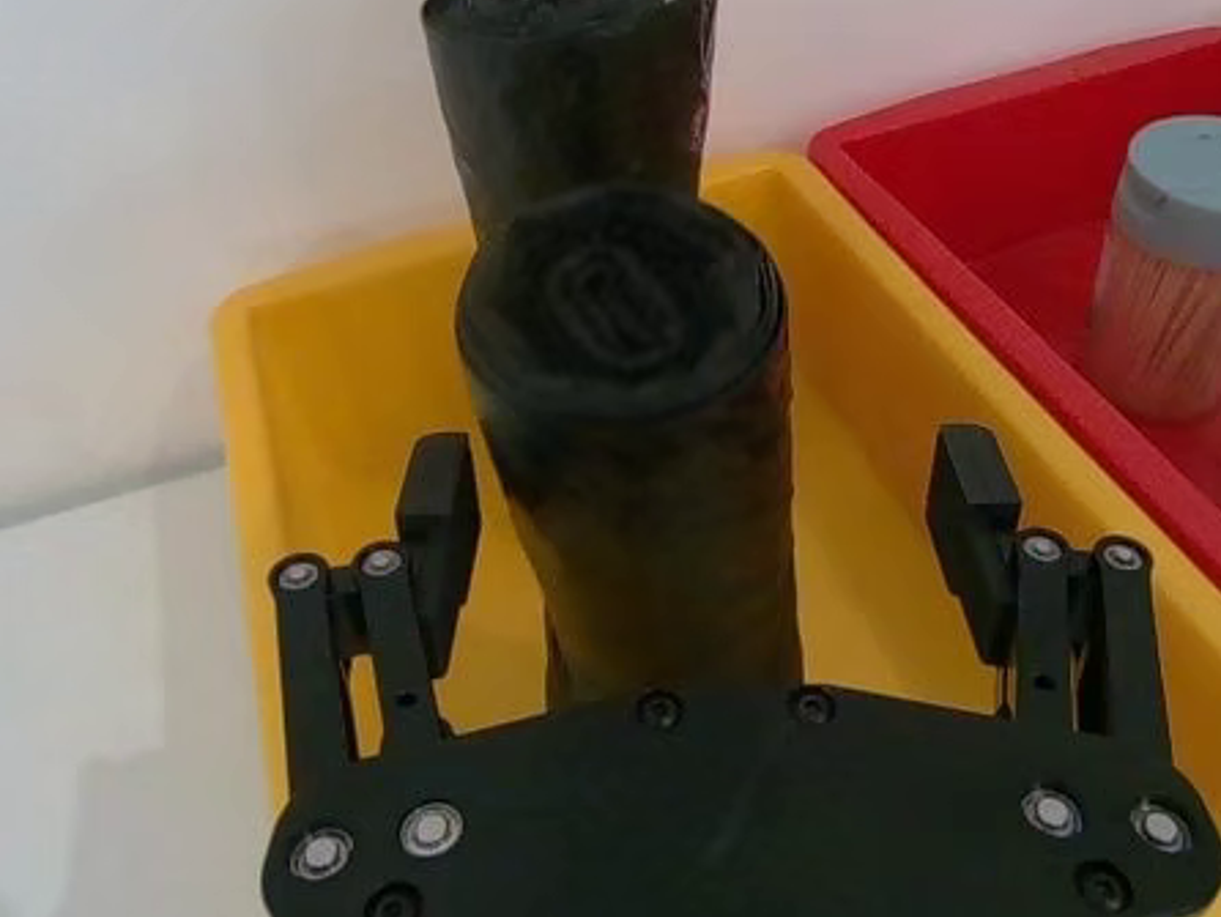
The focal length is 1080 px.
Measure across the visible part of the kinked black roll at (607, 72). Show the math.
Real span ≈ 5.9 cm
Edge pixels: (441, 108), (711, 51)
Apparent span = √((711 − 441)² + (108 − 51)²) = 276 px
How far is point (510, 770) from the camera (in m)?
0.110
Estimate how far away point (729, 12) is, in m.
0.339
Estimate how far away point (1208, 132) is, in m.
0.323
